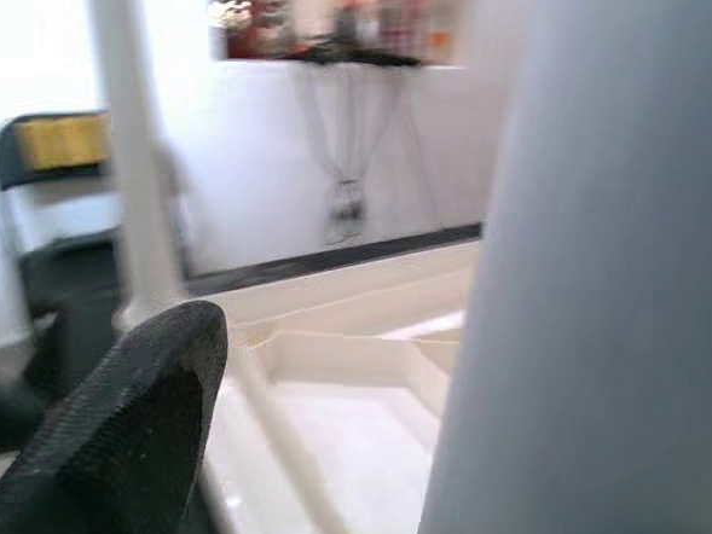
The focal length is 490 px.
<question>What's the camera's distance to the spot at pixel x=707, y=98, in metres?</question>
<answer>around 0.063 m</answer>
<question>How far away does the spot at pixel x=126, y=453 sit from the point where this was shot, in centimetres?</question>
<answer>around 6.2 cm</answer>
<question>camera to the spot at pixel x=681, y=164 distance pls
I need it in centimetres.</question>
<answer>around 6.5 cm</answer>
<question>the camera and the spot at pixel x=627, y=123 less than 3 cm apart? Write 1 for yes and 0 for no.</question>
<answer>0</answer>
